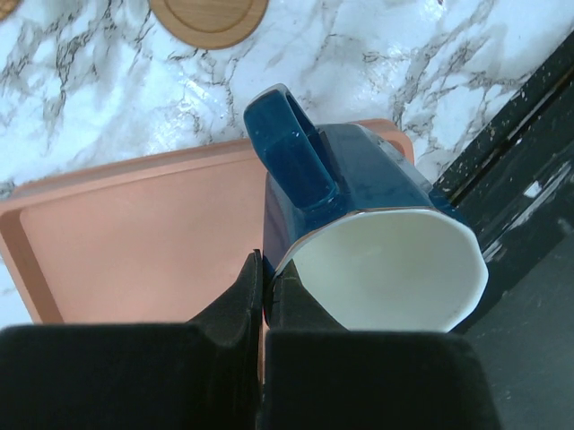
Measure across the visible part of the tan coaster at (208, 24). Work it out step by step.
Real size ≈ 7.0 cm
Edge pixels: (162, 24), (257, 24)
Size in the image = 257 - 162 = 95 px
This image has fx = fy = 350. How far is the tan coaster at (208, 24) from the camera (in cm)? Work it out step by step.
Depth = focal length * real size / size in the image = 350 * 7.0 / 95 = 25.8 cm
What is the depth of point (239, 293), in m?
0.10
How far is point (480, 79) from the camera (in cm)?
30.2
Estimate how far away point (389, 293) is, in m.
0.17
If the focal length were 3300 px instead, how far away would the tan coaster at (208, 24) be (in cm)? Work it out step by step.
Depth = focal length * real size / size in the image = 3300 * 7.0 / 95 = 243.2 cm
